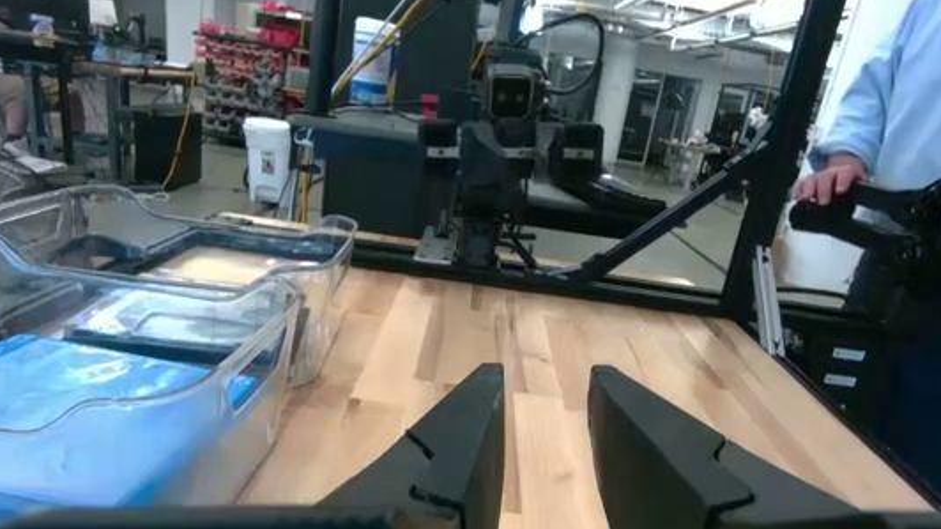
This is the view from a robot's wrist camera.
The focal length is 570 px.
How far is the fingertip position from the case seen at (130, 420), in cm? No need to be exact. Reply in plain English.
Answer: The case seen at (130, 420) lies roughly 24 centimeters from the fingertips.
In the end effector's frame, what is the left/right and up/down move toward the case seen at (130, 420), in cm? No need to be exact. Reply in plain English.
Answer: The sideways and vertical offset from the gripper's axis to the case seen at (130, 420) is 18 centimeters to the left and 9 centimeters down.
